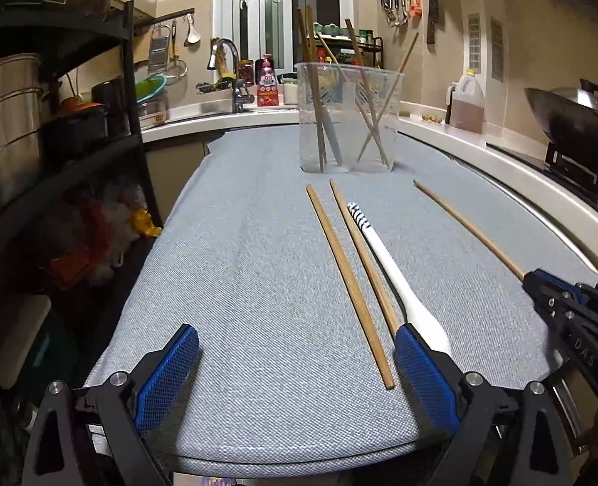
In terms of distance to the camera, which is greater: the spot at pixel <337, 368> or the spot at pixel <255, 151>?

spot at pixel <255, 151>

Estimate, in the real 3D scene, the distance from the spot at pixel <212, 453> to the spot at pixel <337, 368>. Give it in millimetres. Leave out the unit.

69

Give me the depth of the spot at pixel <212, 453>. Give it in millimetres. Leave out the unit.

70

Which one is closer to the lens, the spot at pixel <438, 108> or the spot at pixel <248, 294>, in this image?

spot at pixel <248, 294>

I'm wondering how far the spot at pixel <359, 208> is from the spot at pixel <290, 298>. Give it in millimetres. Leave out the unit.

142

